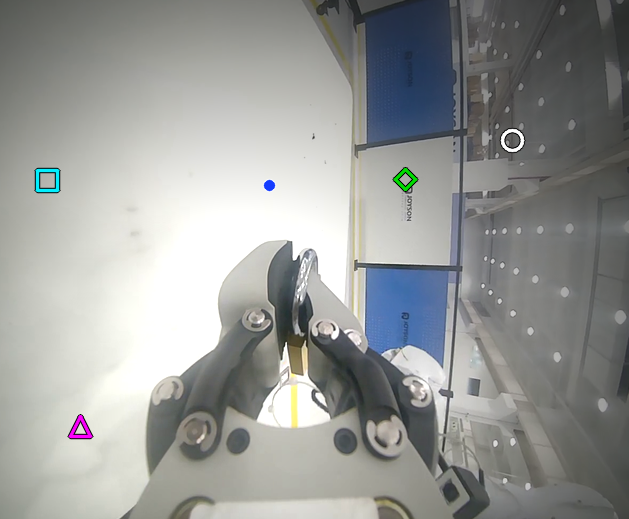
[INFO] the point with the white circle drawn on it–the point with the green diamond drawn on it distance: 5.71 metres.
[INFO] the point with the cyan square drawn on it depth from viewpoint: 0.13 metres.
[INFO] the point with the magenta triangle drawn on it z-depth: 0.15 metres.
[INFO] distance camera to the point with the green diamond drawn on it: 2.84 metres.
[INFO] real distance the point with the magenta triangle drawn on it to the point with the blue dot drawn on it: 0.30 metres.
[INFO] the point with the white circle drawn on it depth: 6.41 metres.
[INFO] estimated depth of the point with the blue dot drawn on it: 0.34 metres.
